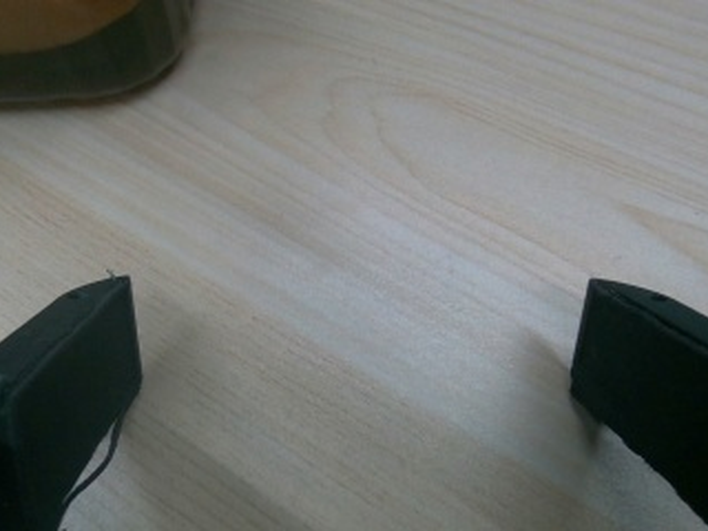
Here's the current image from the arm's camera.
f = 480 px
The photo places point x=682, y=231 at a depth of 122 mm.
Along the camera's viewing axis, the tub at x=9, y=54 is 112 mm out.
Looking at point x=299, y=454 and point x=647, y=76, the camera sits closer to point x=299, y=454.
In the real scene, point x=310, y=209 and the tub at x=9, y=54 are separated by 85 mm, point to point.
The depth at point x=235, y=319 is 103 mm.
